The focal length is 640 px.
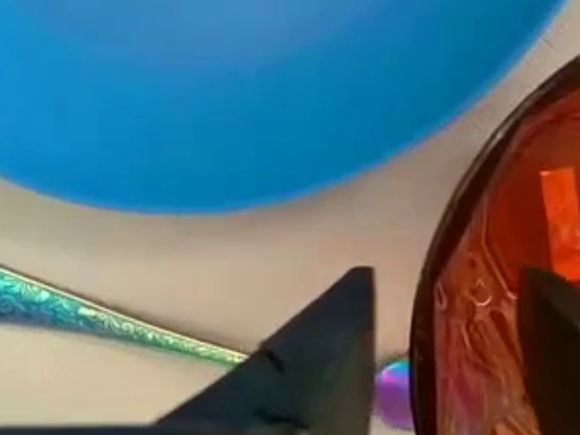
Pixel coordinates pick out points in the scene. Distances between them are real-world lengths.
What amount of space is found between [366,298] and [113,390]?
0.143 metres

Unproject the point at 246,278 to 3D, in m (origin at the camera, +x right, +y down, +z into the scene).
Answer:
(-0.012, 0.018, 0.197)

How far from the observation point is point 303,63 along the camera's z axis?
0.583ft

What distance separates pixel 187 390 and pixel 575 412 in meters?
0.147

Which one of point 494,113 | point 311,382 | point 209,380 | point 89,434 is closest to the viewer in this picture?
point 89,434

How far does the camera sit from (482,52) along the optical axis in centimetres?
15.4

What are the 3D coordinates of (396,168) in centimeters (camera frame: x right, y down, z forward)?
(3.1, -1.4, 18.2)

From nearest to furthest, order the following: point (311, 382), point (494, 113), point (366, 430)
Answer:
point (311, 382) < point (366, 430) < point (494, 113)

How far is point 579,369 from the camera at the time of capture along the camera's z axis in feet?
0.247

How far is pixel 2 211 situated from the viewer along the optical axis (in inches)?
8.37

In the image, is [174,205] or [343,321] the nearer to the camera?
[343,321]

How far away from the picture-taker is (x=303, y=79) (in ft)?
0.580

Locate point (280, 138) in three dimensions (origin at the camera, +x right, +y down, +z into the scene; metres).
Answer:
(-0.002, -0.021, 0.175)

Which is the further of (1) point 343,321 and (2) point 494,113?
(2) point 494,113

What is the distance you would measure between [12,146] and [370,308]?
13.6 cm

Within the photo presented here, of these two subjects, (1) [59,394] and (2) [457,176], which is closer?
(2) [457,176]

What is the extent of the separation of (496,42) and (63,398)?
0.170m

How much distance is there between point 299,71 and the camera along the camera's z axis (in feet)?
0.584

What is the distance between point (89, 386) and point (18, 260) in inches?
1.76

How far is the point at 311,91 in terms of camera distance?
6.90 inches

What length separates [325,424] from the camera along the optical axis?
63mm

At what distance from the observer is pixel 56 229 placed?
8.24 inches

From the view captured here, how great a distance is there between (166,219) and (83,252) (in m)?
0.028
